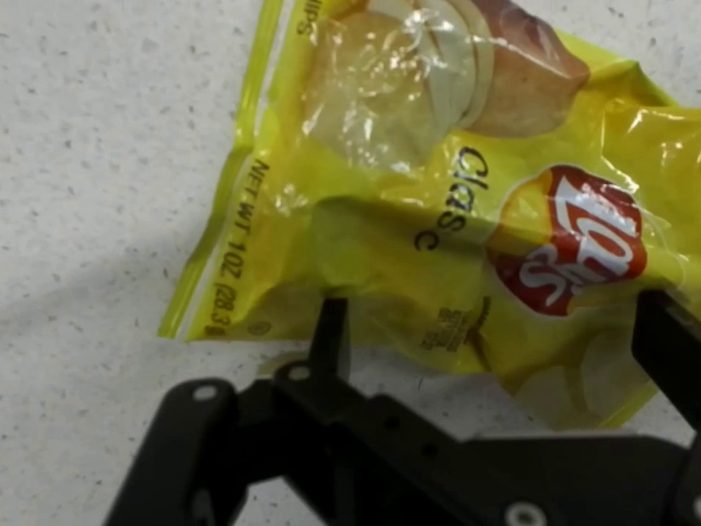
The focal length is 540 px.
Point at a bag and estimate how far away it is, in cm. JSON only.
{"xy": [373, 241], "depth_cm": 13.8}
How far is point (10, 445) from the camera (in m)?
0.191
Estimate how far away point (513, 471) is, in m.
0.088
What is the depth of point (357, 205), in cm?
12.9
